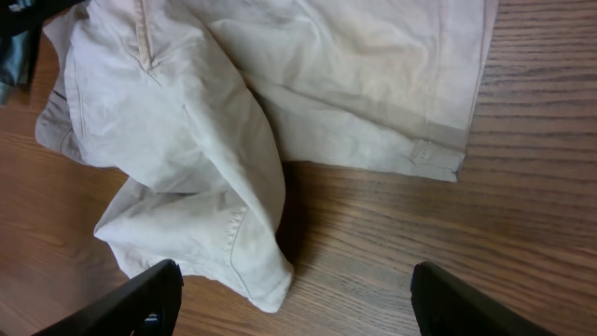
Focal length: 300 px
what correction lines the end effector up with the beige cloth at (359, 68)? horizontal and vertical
Right: 0.052m, then up: 0.041m
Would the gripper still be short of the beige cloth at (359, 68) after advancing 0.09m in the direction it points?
Yes
